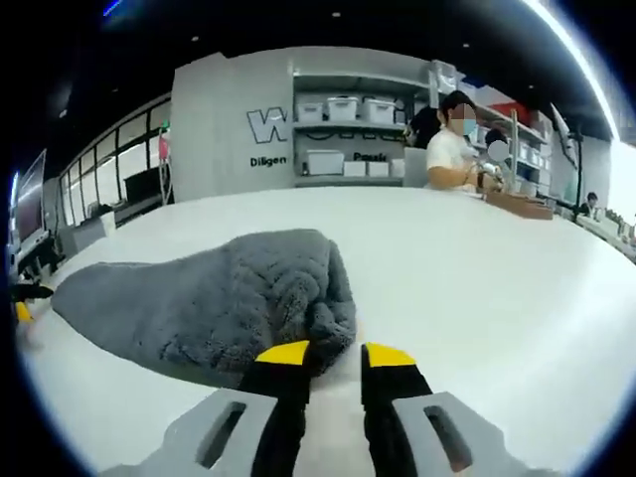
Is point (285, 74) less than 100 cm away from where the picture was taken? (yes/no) no
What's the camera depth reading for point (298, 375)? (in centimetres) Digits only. 8
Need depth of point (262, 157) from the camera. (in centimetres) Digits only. 237
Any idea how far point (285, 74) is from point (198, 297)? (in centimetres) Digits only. 292
